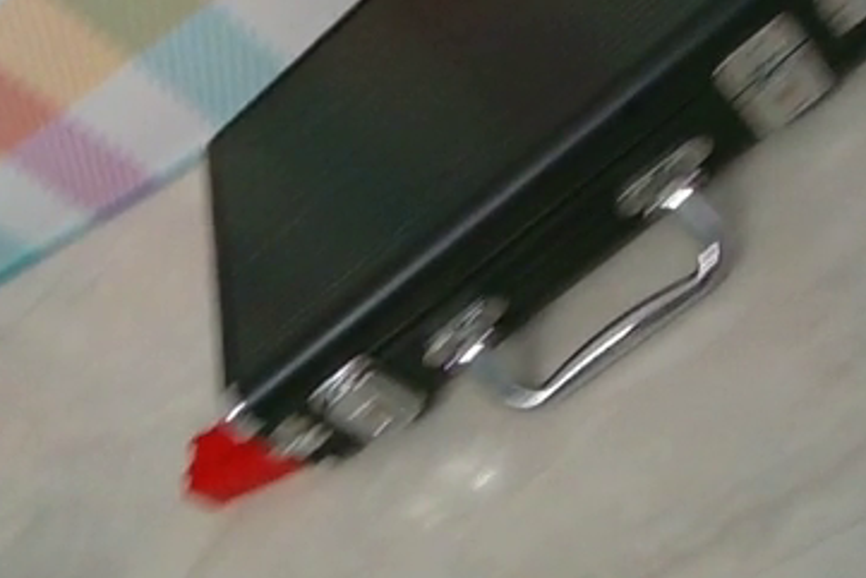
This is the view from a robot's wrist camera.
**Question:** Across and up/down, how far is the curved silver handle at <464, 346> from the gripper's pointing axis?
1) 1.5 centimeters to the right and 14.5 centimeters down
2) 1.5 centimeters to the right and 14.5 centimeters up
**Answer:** 1

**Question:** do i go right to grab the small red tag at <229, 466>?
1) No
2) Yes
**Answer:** 1

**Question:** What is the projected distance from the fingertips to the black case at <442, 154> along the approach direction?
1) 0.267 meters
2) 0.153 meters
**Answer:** 1

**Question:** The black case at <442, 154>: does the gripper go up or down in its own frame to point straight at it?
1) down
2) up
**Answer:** 1

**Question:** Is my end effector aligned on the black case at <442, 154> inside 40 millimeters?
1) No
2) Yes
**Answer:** 1

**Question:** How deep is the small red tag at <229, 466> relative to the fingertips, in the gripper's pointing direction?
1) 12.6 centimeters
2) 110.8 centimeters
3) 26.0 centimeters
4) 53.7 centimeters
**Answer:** 3

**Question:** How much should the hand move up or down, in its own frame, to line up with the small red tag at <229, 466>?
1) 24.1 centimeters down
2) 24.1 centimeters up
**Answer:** 1

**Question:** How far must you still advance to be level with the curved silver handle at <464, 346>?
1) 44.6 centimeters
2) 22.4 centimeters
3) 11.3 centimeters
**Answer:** 2

